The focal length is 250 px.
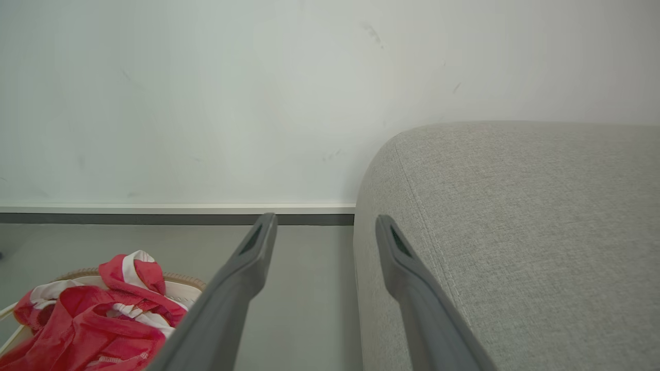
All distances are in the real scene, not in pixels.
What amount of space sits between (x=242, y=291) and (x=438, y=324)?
0.056 metres

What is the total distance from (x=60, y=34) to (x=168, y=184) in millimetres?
327

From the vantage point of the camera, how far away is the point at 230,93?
0.461 m

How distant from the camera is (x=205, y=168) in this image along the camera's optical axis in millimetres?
571

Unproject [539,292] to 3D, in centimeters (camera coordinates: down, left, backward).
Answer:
(5.5, -13.2, -15.0)

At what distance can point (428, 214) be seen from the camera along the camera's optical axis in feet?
0.759

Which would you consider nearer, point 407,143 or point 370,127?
point 407,143

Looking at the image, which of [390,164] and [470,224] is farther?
[390,164]

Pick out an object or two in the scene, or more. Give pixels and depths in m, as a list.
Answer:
- wall (206, 102): 0.473 m

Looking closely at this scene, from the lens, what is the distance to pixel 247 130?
1.667 feet

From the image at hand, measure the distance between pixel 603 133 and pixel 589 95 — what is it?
27.6 centimetres

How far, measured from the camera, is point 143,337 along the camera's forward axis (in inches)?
13.48

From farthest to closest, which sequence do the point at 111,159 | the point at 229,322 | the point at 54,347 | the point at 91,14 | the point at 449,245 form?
the point at 111,159 → the point at 91,14 → the point at 54,347 → the point at 449,245 → the point at 229,322

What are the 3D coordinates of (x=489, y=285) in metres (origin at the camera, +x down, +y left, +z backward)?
(0.054, -0.109, -0.165)

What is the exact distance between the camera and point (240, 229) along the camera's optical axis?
671 mm

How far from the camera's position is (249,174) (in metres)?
0.580

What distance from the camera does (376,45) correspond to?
409 millimetres

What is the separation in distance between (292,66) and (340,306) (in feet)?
1.518
